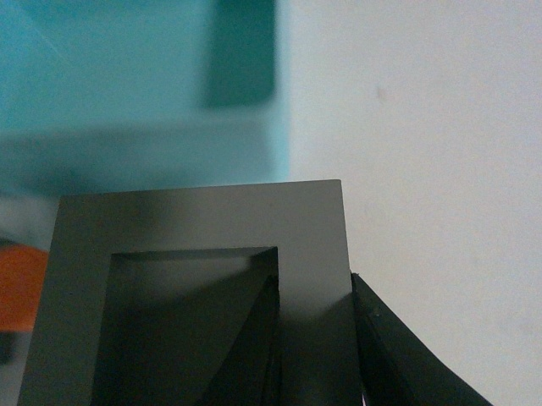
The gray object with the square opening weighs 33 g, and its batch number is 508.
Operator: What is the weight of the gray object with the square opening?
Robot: 33 g
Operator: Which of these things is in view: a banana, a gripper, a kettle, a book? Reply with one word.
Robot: Gripper
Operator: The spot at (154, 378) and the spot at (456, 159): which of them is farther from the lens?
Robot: spot at (456, 159)
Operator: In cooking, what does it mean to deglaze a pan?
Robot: Adding liquid to loosen browned bits
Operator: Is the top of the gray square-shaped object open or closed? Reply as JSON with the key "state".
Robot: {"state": "open"}
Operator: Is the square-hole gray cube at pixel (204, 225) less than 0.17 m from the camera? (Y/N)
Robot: Y
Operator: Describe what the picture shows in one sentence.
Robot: A close-up view shows a dark gripper at a gray block with a square opening, with a blurry teal container behind it, a bit of orange at the left and a pale surface to the right.
